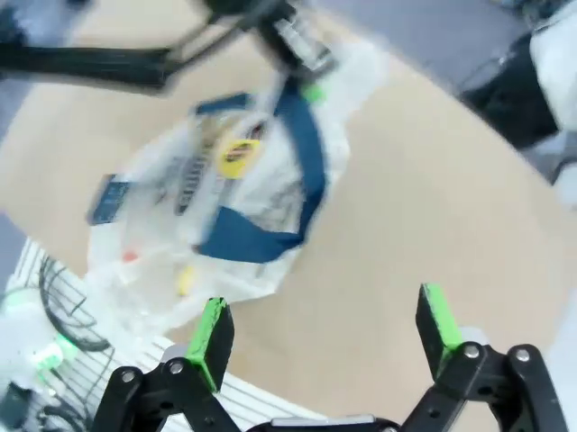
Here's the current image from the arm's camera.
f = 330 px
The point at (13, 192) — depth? The depth is 439 mm.
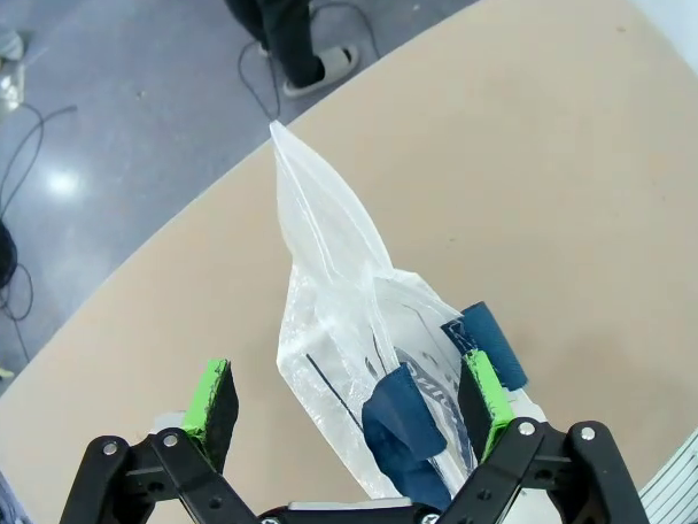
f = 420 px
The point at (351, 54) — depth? The depth is 1388 mm.
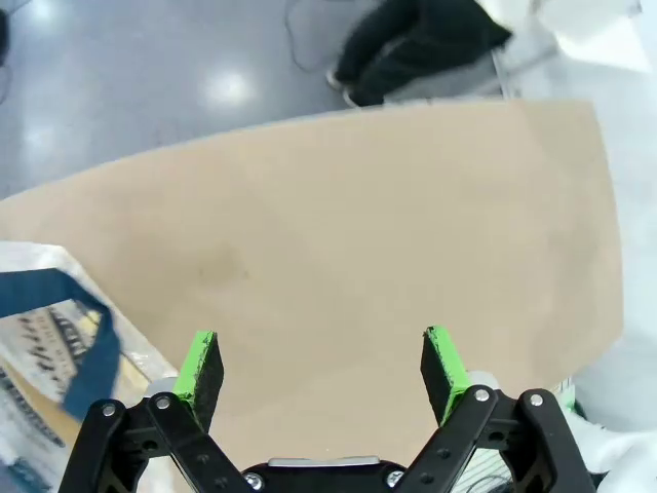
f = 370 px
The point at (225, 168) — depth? The depth is 464 mm.
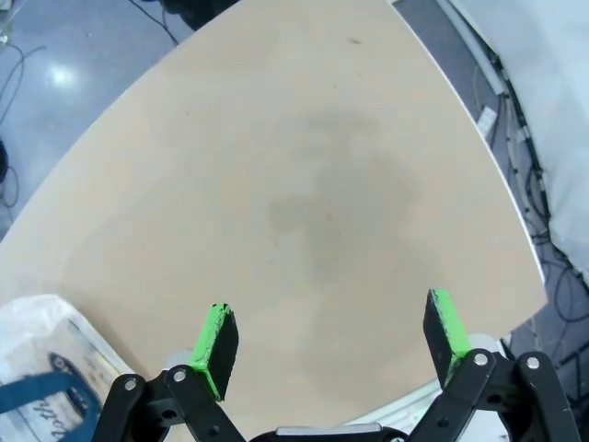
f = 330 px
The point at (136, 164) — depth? The depth is 424 mm.
